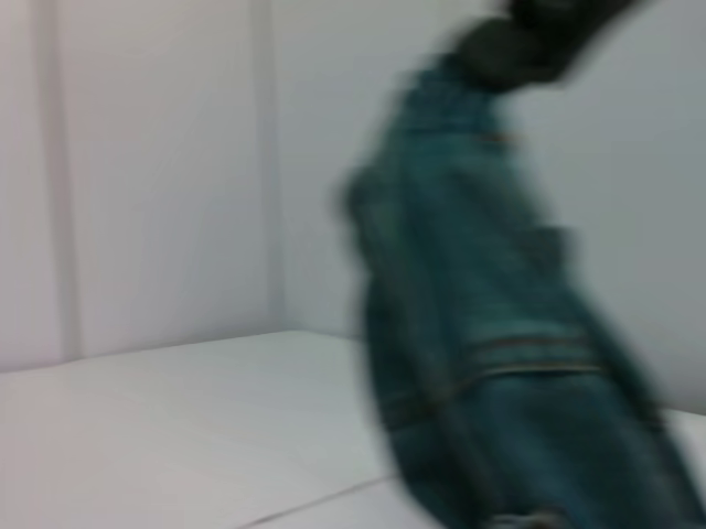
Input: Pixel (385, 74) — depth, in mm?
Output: Estimated at 951 mm.
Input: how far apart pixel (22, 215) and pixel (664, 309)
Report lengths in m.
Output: Approximately 0.790 m.
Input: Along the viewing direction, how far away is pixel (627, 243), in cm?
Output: Approximately 77.2 cm.
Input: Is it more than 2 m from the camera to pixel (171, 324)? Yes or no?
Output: No.
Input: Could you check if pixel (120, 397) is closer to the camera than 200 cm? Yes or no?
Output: Yes.
